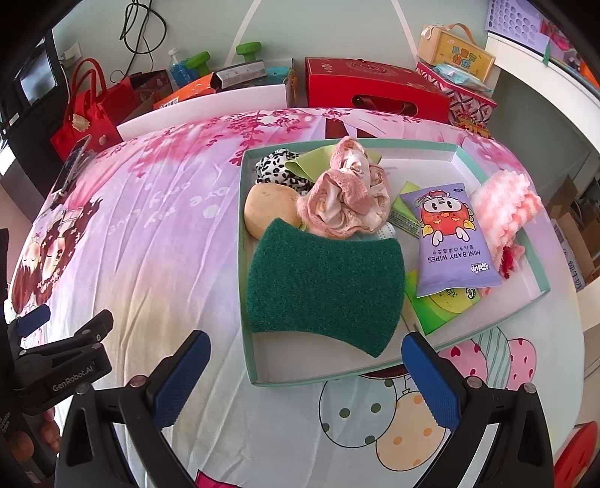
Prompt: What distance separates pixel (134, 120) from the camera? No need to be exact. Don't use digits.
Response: three hundred thirty millimetres

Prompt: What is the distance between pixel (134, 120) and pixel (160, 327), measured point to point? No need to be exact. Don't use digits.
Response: four hundred eighty millimetres

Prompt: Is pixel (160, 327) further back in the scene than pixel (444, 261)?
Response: yes

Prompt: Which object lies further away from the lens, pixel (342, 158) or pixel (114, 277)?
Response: pixel (114, 277)

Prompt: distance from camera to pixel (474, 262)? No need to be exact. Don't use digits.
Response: one hundred twenty-seven millimetres

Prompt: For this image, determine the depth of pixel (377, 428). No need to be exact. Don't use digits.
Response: one hundred twenty-seven millimetres

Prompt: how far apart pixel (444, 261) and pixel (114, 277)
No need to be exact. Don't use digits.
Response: three hundred four millimetres

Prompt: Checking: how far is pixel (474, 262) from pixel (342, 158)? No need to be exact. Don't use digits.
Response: one hundred twenty-two millimetres

